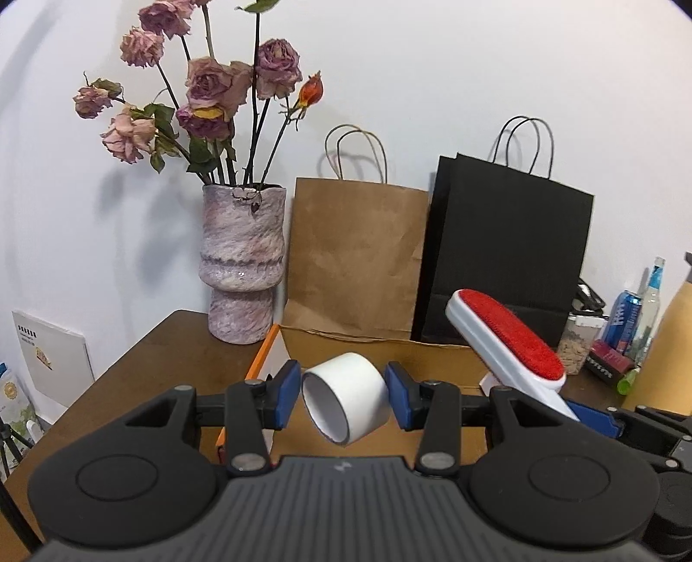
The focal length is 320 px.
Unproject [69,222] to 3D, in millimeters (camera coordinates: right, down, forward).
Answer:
(-640, -155, 537)

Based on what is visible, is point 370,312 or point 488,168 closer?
point 488,168

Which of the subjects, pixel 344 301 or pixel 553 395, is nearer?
pixel 553 395

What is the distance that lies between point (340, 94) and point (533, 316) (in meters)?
0.466

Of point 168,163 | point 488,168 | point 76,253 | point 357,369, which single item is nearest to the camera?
point 357,369

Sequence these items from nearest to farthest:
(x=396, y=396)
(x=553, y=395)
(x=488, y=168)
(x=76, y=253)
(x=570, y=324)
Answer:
(x=396, y=396) → (x=553, y=395) → (x=488, y=168) → (x=570, y=324) → (x=76, y=253)

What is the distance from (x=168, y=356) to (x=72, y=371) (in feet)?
1.978

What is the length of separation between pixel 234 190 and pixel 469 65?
435mm

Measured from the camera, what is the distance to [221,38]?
0.414 m

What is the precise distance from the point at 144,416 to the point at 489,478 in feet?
0.294

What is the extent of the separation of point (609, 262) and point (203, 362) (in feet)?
2.598

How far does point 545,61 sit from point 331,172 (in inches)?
18.48

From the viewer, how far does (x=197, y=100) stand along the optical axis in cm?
27.7

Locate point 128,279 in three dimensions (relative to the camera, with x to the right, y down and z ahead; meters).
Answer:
(-0.459, -0.021, 0.575)

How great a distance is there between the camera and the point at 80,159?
49.0 centimetres

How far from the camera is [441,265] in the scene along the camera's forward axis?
0.425 metres

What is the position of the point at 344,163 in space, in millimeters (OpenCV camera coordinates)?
(1, -201, 492)

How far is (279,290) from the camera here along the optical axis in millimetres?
556

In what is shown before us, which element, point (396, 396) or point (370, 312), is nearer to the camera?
point (396, 396)

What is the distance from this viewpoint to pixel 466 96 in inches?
17.38

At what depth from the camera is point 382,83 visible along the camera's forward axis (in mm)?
444

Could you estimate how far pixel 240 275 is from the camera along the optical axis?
42.6 centimetres

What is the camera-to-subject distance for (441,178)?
452 millimetres
